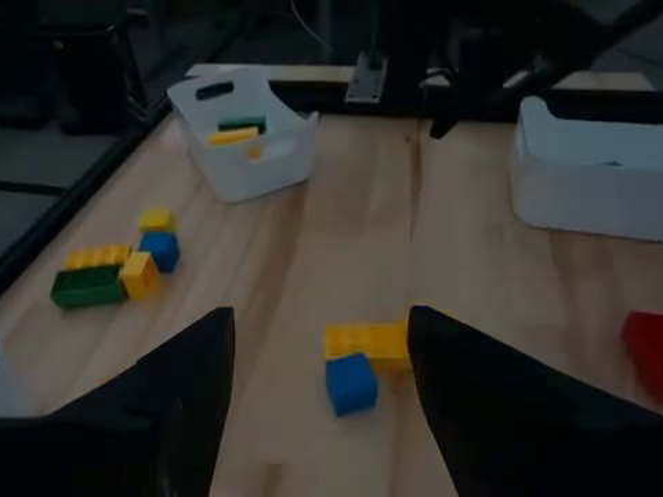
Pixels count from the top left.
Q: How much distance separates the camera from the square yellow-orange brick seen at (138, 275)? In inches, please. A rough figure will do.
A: 16in
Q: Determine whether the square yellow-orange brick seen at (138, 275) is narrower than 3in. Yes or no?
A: yes
